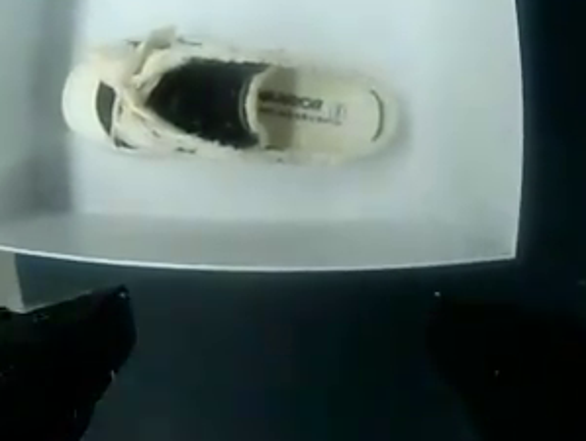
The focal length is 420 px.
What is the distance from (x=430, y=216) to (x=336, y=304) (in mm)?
113

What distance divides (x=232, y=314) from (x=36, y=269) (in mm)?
198

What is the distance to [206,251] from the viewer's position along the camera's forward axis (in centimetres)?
24.6

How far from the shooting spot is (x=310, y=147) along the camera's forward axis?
0.315 meters

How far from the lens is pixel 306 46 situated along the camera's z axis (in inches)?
12.79

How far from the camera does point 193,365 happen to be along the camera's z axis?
0.372 metres

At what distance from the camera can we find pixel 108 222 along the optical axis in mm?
316

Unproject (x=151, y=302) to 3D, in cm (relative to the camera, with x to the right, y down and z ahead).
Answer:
(-12.6, 7.8, 35.9)

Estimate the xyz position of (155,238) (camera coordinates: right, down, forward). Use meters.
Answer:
(-0.093, 0.014, 0.275)

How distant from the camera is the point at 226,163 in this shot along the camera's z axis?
34.1cm

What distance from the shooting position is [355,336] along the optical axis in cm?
37.2

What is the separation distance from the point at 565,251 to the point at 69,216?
1.603ft

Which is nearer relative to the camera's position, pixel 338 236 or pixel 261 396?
pixel 338 236

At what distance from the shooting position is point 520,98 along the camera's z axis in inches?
7.97

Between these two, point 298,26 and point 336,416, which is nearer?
point 298,26

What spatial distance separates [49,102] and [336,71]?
262 millimetres

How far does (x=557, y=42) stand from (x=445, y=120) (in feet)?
0.566

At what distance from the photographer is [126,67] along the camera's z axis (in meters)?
0.252

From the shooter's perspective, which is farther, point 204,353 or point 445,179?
point 204,353

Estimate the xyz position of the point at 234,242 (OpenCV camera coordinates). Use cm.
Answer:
(-3.9, 1.5, 27.5)
